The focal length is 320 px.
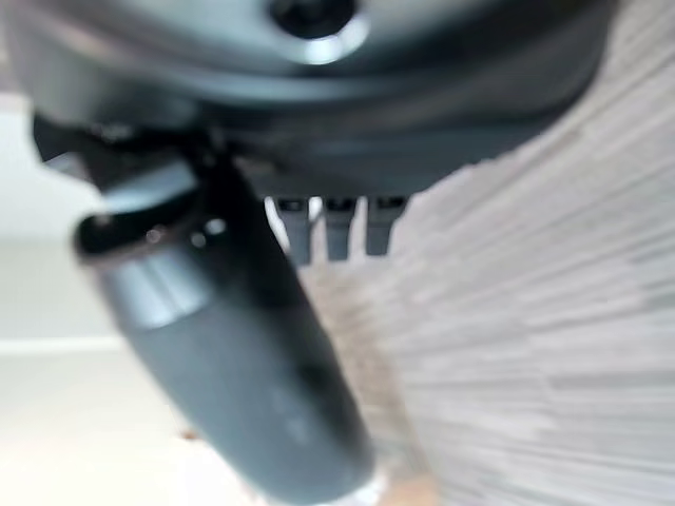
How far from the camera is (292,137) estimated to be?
0.06 meters

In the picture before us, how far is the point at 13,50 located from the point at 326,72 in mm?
47

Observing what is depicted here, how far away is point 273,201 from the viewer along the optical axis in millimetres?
126

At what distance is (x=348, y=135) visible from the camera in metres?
0.06

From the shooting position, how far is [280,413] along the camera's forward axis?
0.218ft

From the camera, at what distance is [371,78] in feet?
0.16

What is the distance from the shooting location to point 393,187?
9.5cm

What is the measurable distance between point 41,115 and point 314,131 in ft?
0.16

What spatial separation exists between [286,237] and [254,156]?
0.271 feet

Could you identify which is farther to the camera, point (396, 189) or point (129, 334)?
point (396, 189)

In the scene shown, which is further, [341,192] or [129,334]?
[341,192]

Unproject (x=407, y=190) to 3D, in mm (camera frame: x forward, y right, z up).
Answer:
(98, 22, 23)

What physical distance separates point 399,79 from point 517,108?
0.03m

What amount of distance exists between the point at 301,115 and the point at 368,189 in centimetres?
4.6

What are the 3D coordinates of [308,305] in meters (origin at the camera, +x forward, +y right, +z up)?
(0.073, -0.006, -0.009)

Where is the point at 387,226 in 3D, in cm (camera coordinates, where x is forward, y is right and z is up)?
(14.9, 2.4, 1.8)

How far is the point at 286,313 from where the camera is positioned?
0.07 metres

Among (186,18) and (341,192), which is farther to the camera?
(341,192)

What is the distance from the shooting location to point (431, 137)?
0.06 m

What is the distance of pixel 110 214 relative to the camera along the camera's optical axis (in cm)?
5.6
